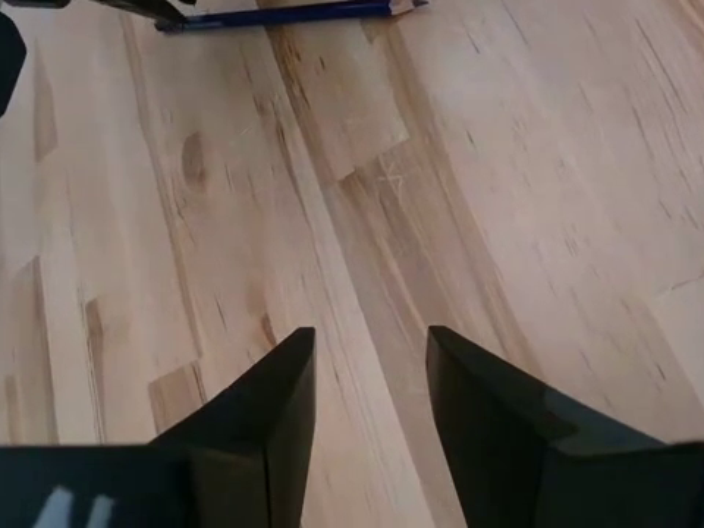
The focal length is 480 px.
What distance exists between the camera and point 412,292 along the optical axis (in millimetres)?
179

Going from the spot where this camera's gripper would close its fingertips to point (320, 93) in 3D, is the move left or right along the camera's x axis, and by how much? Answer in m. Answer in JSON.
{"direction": "left", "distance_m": 0.020}

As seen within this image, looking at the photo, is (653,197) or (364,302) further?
(364,302)

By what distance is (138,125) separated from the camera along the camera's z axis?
0.280 m

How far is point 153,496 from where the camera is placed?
0.113ft

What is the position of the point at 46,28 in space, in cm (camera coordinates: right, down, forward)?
(-24.1, -18.6, 36.2)

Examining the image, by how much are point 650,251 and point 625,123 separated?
0.135 feet

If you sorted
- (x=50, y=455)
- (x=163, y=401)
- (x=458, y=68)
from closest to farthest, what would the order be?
(x=50, y=455), (x=458, y=68), (x=163, y=401)

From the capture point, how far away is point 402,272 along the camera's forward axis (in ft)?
0.598

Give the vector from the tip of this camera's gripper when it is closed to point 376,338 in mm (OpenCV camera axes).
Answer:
(4, 10, 74)

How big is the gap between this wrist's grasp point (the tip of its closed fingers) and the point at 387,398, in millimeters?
76

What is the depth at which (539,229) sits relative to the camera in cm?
16.0

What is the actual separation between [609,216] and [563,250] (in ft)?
0.054

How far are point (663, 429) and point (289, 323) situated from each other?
0.135 metres

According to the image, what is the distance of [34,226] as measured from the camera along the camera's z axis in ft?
1.076

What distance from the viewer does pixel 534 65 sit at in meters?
0.169

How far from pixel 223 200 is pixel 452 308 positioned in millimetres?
128

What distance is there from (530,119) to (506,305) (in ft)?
0.212

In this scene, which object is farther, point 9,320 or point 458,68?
point 9,320

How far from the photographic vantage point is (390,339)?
0.181 metres

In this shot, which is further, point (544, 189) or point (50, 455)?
point (544, 189)

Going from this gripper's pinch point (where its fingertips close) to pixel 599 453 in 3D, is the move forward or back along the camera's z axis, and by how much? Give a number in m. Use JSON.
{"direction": "back", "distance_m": 0.053}

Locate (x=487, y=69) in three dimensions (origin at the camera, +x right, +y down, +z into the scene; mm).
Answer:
(50, -71, 177)

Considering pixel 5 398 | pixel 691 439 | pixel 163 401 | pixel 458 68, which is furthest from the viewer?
pixel 5 398

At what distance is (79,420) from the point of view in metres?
0.270

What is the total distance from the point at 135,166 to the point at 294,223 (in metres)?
0.128

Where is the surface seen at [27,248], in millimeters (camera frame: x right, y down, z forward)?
(-233, -11, 328)
